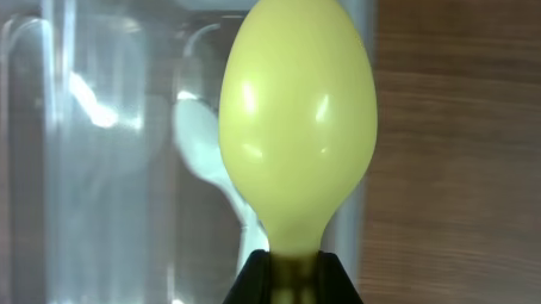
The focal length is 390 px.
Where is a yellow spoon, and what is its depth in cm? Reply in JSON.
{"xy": [298, 94], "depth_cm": 8.4}
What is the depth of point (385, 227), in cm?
26.0
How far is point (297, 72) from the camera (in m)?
0.084
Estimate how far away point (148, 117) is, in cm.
27.5
